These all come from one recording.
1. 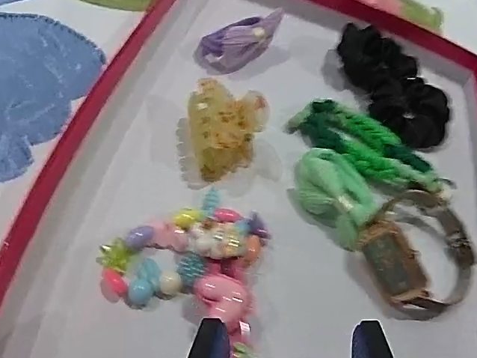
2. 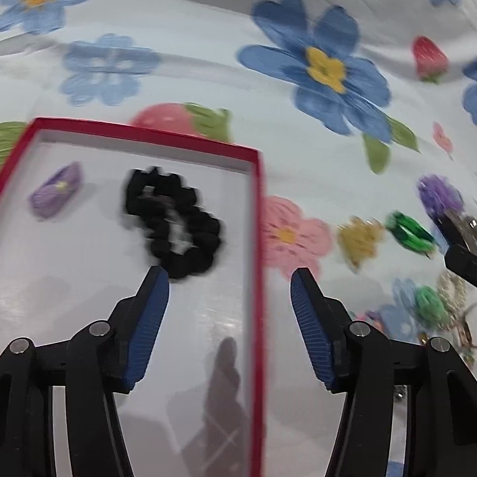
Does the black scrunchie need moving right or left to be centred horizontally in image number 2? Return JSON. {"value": "right"}
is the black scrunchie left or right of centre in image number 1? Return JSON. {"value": "right"}
